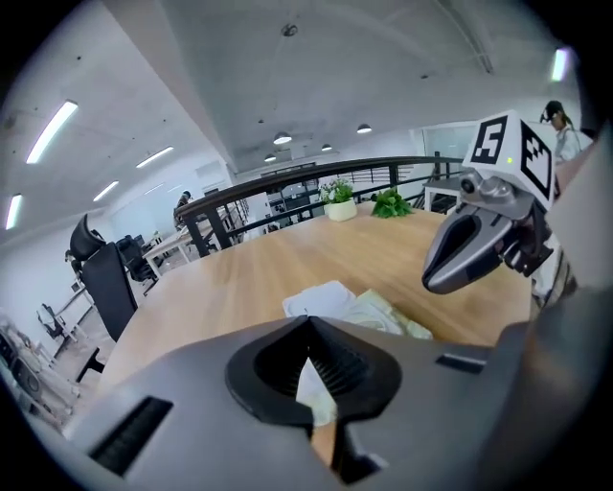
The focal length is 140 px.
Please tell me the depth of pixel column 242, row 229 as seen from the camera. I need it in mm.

It's about 833mm away.

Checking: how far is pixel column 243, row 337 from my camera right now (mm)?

Maybe 70mm.

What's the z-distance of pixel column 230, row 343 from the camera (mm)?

About 61mm from the camera.

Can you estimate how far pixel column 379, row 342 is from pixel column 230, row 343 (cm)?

That's roughly 7.7cm.

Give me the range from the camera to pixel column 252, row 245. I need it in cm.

It's 58.4cm away.

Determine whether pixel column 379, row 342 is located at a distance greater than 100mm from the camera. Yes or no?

no

